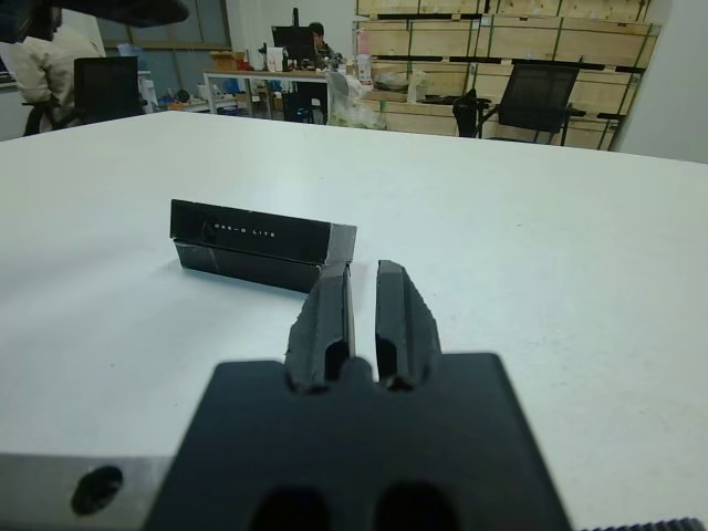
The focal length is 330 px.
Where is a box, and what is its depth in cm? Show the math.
Position in the image: (271, 249)
Endpoints: (254, 281), (264, 214)
Size in the image = √((264 - 254)² + (281 - 214)²) = 68 px
True size ≈ 4.6 cm
Depth = focal length × true size / size in the image = 330 × 4.6 / 68 = 22.3 cm
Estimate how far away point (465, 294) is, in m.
0.22
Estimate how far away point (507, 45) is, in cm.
215.3
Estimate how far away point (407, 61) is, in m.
2.43
